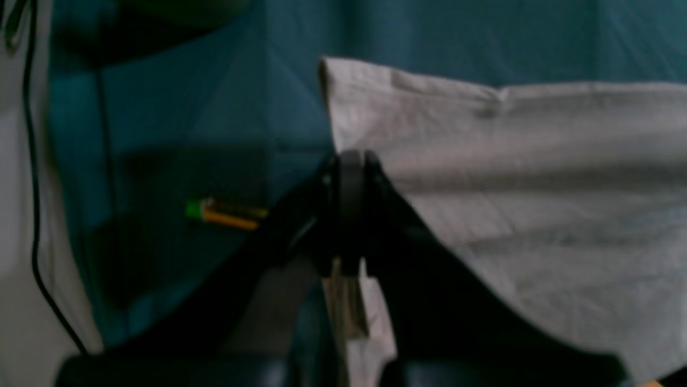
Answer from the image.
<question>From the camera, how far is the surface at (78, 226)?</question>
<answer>17.0 cm</answer>
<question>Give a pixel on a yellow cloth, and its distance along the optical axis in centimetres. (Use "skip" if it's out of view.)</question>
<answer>skip</answer>
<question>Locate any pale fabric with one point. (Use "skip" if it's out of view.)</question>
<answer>(536, 187)</answer>
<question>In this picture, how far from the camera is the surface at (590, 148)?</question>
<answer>17.9 cm</answer>
